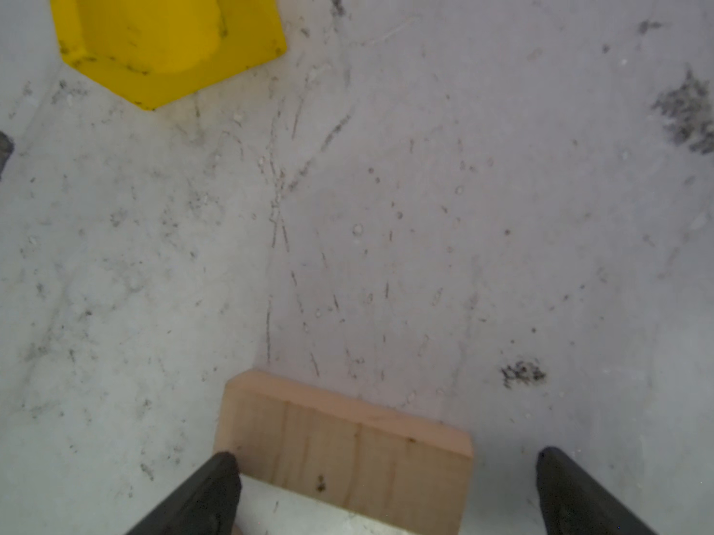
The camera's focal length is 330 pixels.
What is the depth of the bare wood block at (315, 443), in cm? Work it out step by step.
True size ≈ 7.3 cm
Opposite edges: (220, 414), (467, 491)
Apparent size = sqrt((467 - 220)^2 + (491 - 414)^2) = 259 px
Distance = focal length * true size / apparent size = 330 * 7.3 / 259 = 9.3 cm
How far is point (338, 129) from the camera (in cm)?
10.9
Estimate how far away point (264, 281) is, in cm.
11.3
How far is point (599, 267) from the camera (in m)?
0.097
